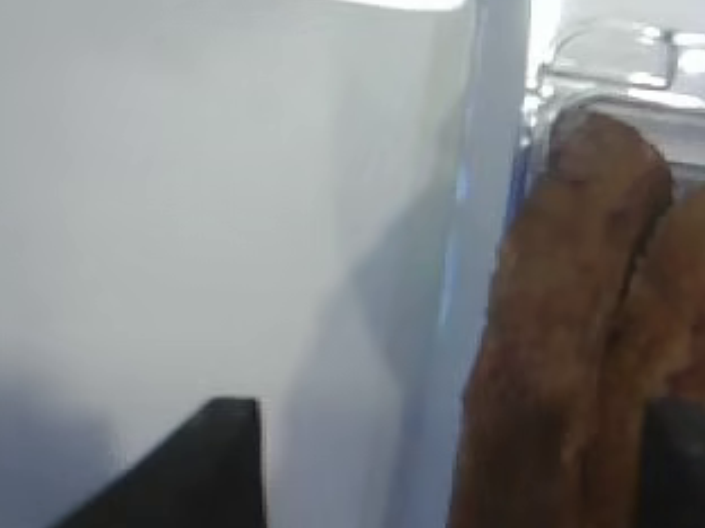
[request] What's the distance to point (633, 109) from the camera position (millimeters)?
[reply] About 176 mm
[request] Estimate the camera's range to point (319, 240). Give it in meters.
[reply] About 0.216 m
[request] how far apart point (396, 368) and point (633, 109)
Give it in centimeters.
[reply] About 7.2 cm
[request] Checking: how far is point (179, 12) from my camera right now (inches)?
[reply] About 8.4 in
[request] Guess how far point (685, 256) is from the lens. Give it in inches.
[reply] About 6.2 in
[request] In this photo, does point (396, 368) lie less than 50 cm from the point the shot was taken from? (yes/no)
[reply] Yes
